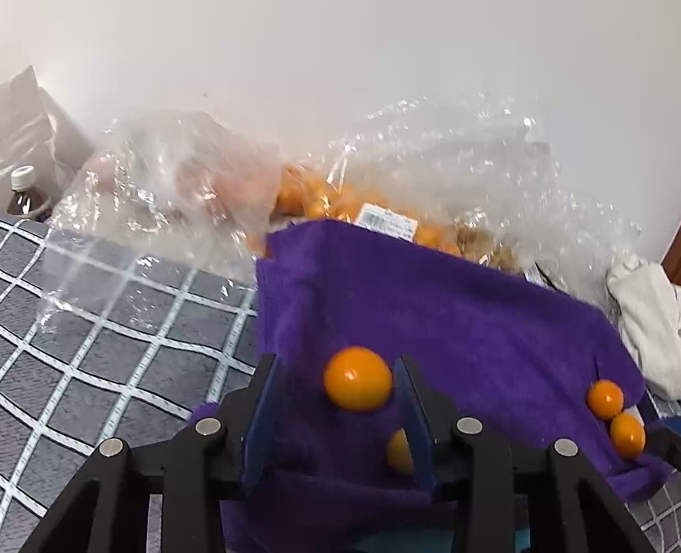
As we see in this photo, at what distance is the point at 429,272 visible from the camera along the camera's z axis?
0.274m

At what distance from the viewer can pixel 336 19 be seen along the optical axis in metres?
0.292

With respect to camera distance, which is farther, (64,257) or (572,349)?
(572,349)

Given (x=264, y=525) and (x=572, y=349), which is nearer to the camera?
(x=264, y=525)

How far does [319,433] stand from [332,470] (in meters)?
0.020

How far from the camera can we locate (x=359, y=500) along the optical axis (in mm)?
96

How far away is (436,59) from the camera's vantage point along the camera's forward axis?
1.025 ft

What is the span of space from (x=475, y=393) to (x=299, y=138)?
0.319 meters

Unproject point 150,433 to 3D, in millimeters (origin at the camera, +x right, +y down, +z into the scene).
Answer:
(-87, 72, 123)

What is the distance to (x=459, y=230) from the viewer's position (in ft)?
1.195

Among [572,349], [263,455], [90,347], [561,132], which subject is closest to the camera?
[263,455]

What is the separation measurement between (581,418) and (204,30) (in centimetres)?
54.6

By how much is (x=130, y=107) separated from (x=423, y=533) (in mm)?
517

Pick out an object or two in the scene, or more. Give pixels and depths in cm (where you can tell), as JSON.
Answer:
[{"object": "duller small fruit", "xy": [399, 451], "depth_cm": 13.2}, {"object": "purple towel", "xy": [453, 325], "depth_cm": 25.8}, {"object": "grey checked cloth", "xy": [72, 363], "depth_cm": 13.1}, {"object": "small bottle", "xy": [22, 197]}]

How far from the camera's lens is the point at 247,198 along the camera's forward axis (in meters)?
0.262

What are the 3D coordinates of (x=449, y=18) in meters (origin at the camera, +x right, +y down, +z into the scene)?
(0.125, -0.296, 0.283)

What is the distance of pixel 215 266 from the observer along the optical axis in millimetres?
222

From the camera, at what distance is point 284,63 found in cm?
32.1
